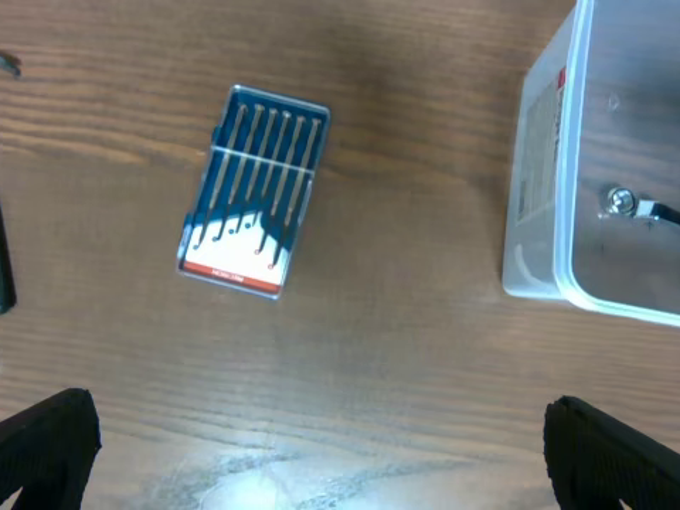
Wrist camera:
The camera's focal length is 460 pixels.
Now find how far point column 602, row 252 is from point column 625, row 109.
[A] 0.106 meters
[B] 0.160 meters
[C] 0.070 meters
A
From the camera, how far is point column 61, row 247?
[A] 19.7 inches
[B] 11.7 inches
B
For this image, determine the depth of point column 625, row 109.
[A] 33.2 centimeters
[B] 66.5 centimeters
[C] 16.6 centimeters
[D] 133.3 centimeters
A
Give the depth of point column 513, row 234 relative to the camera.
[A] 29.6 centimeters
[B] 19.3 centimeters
A
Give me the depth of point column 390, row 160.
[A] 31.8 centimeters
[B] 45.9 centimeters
A
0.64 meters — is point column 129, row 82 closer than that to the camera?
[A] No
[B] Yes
B
